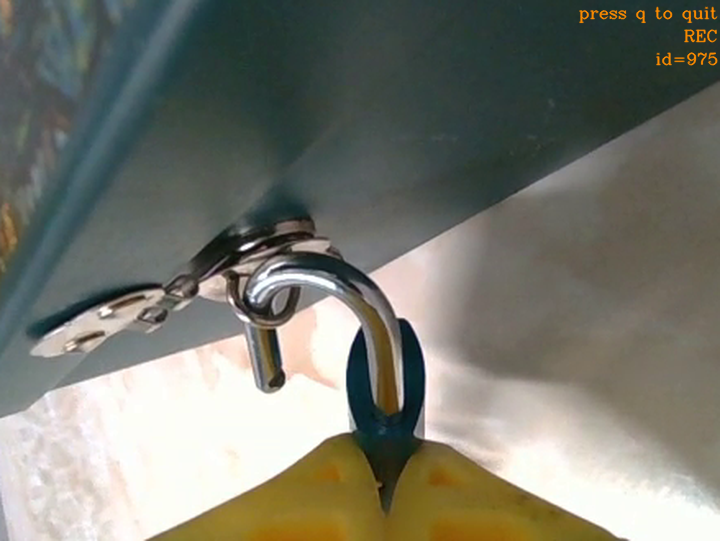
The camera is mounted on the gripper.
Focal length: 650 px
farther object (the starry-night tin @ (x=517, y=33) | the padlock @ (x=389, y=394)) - The padlock
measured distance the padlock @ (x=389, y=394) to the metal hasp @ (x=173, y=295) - 0.032 metres
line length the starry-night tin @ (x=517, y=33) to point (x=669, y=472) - 0.073 metres
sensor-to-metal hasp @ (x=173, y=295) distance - 0.089 metres
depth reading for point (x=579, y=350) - 0.101 metres
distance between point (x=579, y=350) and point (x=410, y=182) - 0.043 metres
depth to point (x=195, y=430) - 0.224 metres
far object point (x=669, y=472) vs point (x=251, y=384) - Point (x=251, y=384)
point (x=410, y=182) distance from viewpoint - 0.079 metres
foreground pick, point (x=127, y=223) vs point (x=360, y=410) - Point (x=127, y=223)
